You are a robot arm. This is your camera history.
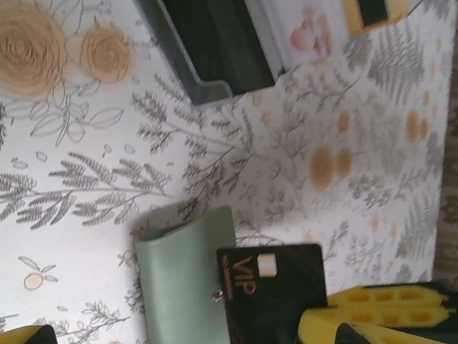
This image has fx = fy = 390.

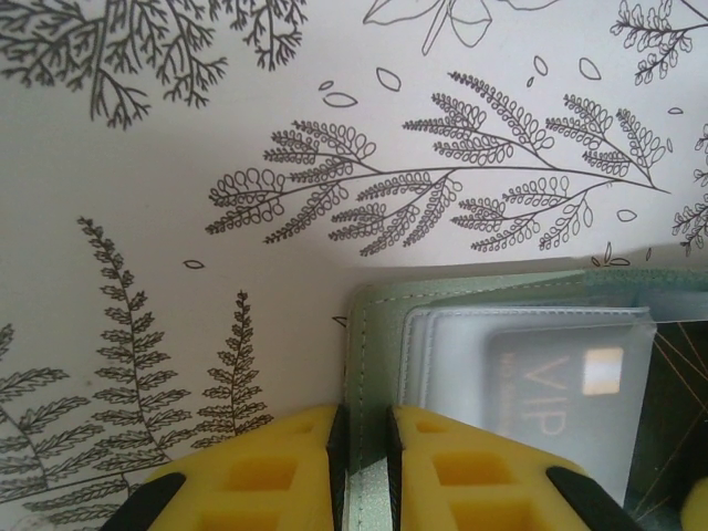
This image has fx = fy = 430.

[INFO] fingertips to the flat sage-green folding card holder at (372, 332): 0.001 m to the right / 0.021 m up / 0.005 m forward
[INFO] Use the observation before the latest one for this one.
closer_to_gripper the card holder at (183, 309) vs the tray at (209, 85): the card holder
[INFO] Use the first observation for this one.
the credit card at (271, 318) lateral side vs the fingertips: right
